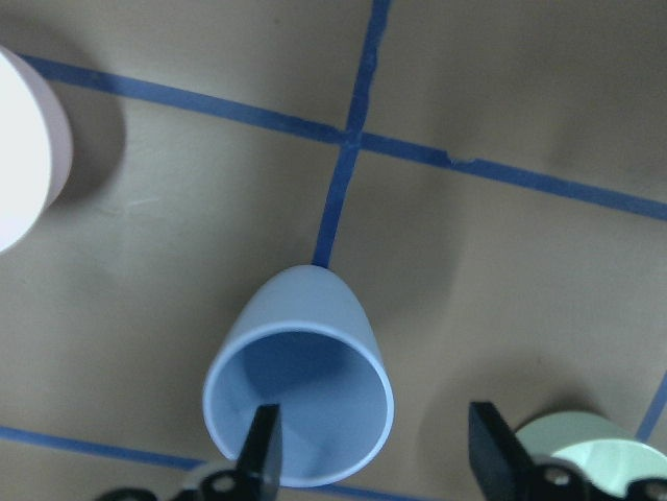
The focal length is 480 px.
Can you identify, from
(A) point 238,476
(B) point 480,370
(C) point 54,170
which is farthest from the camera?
(B) point 480,370

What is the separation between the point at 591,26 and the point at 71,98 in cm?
27.4

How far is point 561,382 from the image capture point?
317 mm

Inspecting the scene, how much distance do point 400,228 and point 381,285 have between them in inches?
1.47

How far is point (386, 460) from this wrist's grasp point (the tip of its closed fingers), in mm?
195

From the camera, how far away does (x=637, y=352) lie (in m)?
0.311

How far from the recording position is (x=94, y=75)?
0.823ft

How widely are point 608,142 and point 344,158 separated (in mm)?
147

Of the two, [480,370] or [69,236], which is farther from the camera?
[480,370]

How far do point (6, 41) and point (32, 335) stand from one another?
16.9 cm

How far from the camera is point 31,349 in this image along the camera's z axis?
0.988 ft

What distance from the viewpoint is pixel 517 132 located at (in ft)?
0.872

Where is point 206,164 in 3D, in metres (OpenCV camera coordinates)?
(-0.072, -0.049, 0.268)

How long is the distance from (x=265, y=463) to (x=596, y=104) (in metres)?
0.251

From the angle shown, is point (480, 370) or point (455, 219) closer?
point (455, 219)

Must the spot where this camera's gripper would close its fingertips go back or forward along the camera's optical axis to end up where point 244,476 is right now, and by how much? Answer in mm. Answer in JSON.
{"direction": "back", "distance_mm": 49}

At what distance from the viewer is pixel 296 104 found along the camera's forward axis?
259 millimetres

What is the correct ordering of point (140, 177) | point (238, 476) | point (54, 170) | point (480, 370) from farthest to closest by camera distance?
point (480, 370), point (140, 177), point (54, 170), point (238, 476)

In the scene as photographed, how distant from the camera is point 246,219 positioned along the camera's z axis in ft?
0.913

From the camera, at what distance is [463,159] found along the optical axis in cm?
27.0

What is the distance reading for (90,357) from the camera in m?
0.304

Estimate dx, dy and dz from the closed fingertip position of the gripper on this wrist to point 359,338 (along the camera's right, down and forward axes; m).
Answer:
(-0.003, -0.022, 0.036)

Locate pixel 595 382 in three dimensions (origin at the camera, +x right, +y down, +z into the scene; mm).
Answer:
(170, 85, 317)

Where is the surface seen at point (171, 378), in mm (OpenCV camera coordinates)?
(-106, 81, 310)

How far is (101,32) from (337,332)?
0.194 metres

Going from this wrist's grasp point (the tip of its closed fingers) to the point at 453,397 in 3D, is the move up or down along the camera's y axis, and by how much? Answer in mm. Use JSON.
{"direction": "down", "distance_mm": 38}
